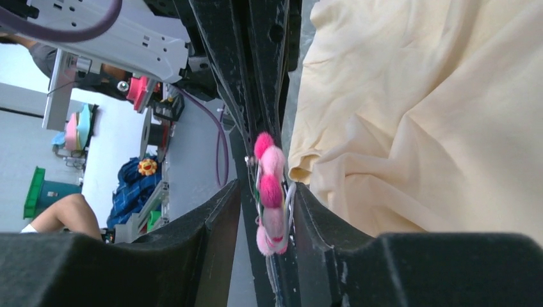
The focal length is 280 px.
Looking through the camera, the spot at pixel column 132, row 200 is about 1.091 m away.
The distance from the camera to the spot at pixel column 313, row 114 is 0.395 m.
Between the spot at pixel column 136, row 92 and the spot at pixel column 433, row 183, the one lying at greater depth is the spot at pixel column 136, row 92.
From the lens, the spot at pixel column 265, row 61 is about 0.145 m away.
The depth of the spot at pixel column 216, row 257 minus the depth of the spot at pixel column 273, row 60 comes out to -0.061 m.
